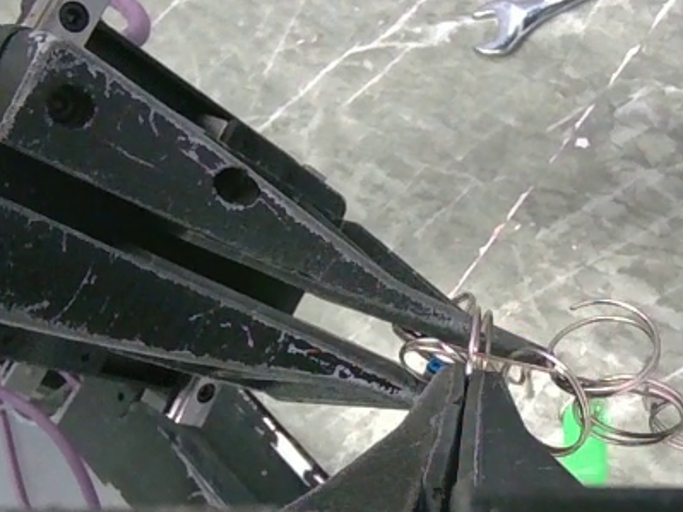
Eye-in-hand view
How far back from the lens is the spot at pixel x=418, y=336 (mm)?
170 mm.
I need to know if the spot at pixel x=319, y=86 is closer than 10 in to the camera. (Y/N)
N.
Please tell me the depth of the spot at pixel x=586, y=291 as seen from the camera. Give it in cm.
39.7 cm.
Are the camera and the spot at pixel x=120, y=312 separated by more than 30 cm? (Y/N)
N.
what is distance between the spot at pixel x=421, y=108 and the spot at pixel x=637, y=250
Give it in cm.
16.6 cm.
